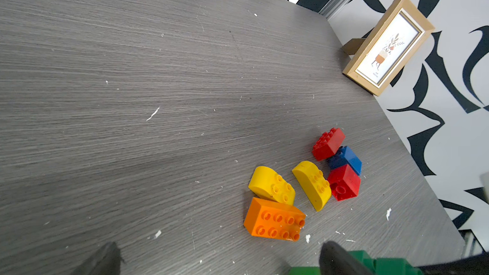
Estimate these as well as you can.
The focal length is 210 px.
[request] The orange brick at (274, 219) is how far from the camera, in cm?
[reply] 21.9 cm
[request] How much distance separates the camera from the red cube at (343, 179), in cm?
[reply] 30.9 cm
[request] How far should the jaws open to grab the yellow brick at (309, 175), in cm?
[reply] 3.5 cm
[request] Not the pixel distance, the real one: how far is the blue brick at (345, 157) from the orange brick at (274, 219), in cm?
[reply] 19.4 cm
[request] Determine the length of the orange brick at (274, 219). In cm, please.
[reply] 6.3 cm
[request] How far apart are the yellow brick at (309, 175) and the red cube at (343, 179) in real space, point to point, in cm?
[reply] 5.9 cm
